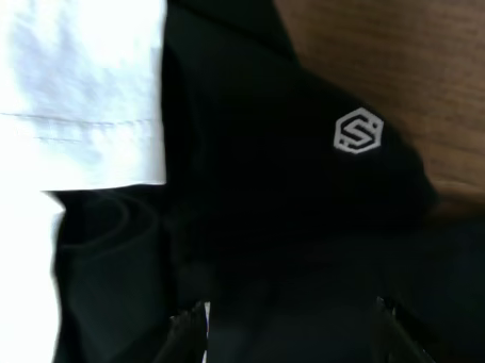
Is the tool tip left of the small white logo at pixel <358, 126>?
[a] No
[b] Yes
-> [b] Yes
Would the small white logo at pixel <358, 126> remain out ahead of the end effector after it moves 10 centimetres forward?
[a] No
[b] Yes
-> [a] No
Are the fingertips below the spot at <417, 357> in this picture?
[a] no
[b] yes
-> [a] no
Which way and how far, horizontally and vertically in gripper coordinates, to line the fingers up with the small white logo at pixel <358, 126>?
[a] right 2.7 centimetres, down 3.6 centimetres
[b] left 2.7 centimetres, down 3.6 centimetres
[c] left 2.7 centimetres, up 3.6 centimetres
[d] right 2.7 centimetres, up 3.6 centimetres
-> [d] right 2.7 centimetres, up 3.6 centimetres
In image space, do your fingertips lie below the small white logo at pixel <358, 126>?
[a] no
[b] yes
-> [b] yes
